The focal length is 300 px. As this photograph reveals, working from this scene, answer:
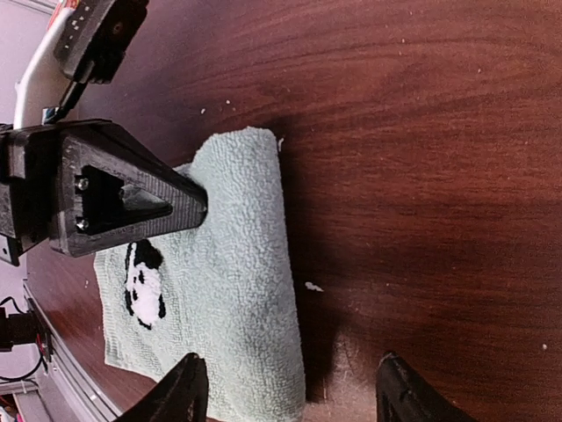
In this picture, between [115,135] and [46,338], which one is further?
[46,338]

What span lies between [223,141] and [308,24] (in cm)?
8.1

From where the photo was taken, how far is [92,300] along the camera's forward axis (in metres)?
0.26

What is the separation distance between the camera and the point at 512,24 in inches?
3.26

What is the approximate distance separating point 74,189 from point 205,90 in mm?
102

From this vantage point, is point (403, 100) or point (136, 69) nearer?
point (403, 100)

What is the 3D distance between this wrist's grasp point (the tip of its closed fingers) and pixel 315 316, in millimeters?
36

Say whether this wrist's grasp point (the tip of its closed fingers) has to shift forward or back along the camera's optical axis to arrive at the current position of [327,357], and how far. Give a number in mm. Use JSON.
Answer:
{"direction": "forward", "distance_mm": 28}

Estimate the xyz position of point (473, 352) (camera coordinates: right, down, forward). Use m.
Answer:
(0.071, 0.054, 0.088)

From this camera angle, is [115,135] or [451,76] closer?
[451,76]

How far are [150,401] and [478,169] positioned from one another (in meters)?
0.13

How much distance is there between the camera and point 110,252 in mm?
198

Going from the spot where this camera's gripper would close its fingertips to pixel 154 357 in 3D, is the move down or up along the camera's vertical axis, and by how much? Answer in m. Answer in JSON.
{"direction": "down", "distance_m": 0.042}

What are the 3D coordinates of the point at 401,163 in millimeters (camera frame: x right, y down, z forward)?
(46, -18, 110)

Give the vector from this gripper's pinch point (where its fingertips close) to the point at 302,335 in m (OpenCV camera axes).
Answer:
(0.006, 0.003, 0.036)

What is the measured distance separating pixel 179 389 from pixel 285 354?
0.05 m

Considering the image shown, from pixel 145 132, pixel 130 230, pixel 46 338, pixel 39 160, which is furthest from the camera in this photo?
pixel 46 338

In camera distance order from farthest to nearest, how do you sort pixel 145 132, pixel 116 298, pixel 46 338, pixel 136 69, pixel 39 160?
1. pixel 46 338
2. pixel 136 69
3. pixel 145 132
4. pixel 116 298
5. pixel 39 160

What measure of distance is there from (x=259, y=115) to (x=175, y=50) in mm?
120

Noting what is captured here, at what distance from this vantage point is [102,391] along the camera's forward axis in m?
0.25

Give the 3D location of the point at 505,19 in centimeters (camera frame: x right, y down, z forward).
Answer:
(9.4, -8.1, 8.5)

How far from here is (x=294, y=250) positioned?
5.27 inches

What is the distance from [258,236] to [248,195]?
1.7 cm

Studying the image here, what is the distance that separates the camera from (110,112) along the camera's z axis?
0.26 m

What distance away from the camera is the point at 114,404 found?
0.23m

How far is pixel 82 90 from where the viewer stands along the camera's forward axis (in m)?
0.12

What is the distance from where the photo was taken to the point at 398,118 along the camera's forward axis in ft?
0.37
